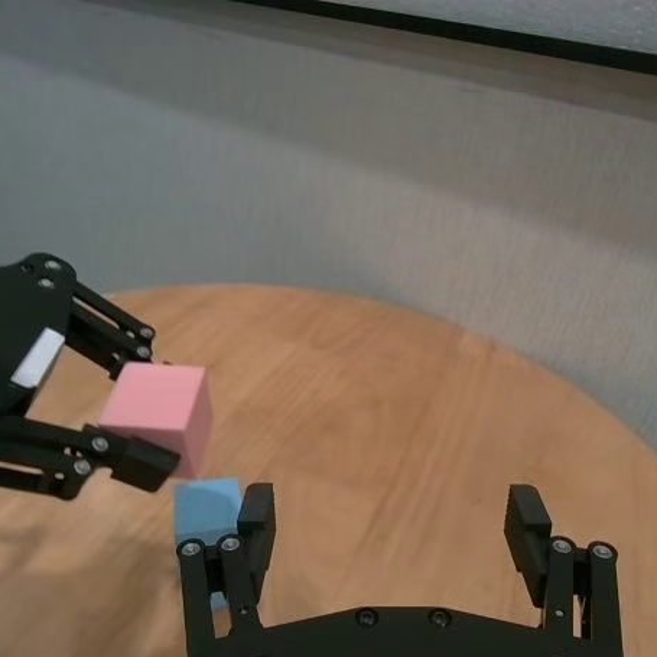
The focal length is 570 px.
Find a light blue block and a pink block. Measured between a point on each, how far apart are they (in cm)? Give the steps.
Light blue block: at (207, 506), depth ~ 25.6 cm
Pink block: at (159, 405), depth ~ 19.8 cm
Offset across the image ~ 5.1 cm
Depth offset = 25.6 - 19.8 = 5.8 cm
Straight-line distance = sqrt(offset across the image**2 + depth offset**2) = sqrt(5.1**2 + 5.8**2) = 7.7 cm
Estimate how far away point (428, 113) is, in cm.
48.2
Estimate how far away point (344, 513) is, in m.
0.338
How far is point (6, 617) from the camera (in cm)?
26.3
